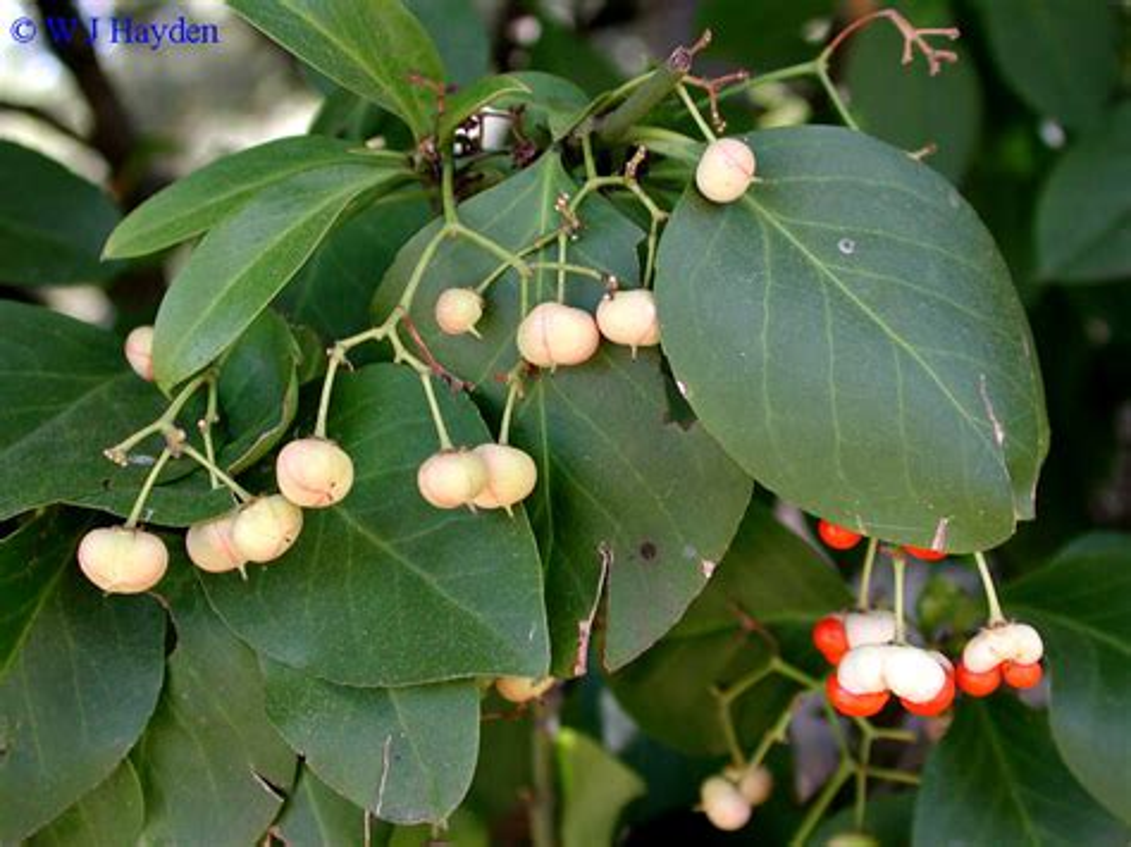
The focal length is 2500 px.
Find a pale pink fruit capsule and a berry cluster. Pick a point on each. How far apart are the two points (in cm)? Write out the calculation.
Pale pink fruit capsule: at (122, 559), depth ≈ 27.1 cm
Berry cluster: at (907, 664), depth ≈ 28.7 cm
Gap across the image ≈ 8.8 cm
Depth gap = 28.7 − 27.1 = 1.6 cm
Straight-line distance = √(gap across the image² + depth gap²) = √(8.8² + 1.6²) = 8.9 cm
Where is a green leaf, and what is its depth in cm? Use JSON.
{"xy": [585, 428], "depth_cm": 28.4}
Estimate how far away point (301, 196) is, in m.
0.284
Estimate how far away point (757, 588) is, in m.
0.347
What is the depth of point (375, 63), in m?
0.291
